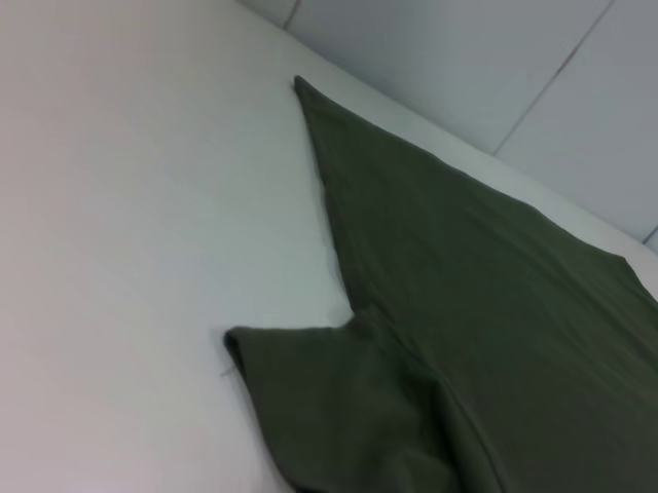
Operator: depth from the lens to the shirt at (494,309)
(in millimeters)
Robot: Close to 462 mm.
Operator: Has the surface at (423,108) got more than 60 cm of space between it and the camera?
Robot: Yes
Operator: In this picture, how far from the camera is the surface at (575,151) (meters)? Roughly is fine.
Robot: The camera is 1.04 m from the surface at (575,151).
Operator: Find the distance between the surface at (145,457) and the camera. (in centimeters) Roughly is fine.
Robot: Close to 19 cm.
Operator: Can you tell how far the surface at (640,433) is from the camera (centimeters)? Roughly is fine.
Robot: Depth: 42 cm.
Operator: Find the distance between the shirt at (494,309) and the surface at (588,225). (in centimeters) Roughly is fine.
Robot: ~61 cm
